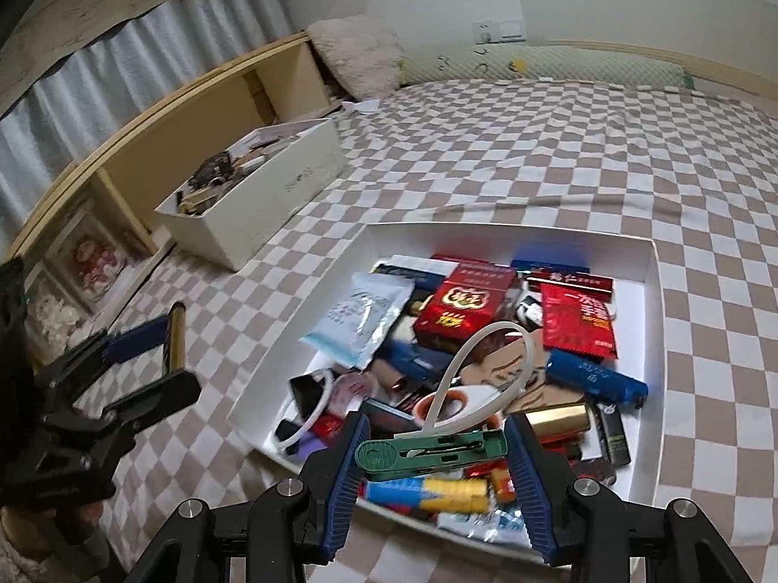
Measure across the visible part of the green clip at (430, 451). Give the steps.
Real size ≈ 1.2 cm
Opposite edges: (428, 435), (433, 472)
Size in pixels = √((433 - 428)² + (472 - 435)²) = 37 px
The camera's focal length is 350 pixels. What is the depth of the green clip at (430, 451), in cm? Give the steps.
Depth = focal length × real size / size in pixels = 350 × 1.2 / 37 = 11.4 cm
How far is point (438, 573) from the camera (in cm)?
18.7
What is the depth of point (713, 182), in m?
0.358
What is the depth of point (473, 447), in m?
0.113
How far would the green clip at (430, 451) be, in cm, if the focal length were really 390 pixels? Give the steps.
Depth = focal length × real size / size in pixels = 390 × 1.2 / 37 = 12.6 cm
